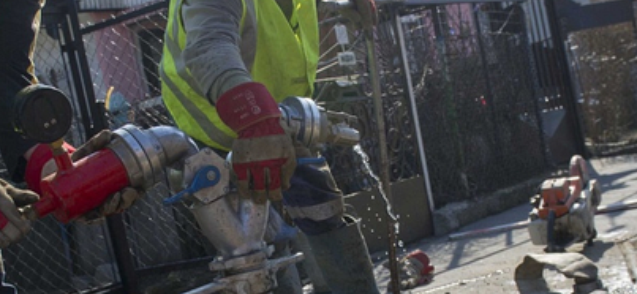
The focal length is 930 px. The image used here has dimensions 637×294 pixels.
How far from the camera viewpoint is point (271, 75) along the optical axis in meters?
3.02

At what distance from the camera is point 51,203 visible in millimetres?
1704

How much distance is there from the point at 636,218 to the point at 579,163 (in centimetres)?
63

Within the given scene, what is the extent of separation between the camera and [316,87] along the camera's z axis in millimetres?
5782

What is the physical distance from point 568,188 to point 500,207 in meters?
2.84

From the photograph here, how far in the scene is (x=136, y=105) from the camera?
5.96 meters

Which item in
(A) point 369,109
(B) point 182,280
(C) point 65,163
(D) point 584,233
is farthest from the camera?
(A) point 369,109

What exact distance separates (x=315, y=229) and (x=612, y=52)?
34.9 ft

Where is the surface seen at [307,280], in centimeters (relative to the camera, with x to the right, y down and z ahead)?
(-6, 77, 535)

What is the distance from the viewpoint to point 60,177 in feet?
5.64

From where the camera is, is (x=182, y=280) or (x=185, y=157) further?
(x=182, y=280)

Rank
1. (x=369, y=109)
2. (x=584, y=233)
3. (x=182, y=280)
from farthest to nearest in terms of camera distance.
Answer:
1. (x=369, y=109)
2. (x=182, y=280)
3. (x=584, y=233)

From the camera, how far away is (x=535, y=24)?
9989 millimetres

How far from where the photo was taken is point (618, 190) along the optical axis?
300 inches

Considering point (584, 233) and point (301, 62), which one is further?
point (584, 233)

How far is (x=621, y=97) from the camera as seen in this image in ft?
41.6

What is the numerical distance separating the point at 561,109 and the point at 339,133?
826 cm

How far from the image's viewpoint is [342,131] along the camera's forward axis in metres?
2.10

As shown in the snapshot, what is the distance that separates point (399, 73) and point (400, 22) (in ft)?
1.29

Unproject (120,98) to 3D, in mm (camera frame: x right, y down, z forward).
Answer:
(-1429, -348, 6710)

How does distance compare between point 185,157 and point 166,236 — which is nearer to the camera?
point 185,157

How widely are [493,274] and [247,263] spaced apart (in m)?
2.67

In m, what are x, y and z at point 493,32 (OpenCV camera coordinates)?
(1.56, -1.02, 8.52)
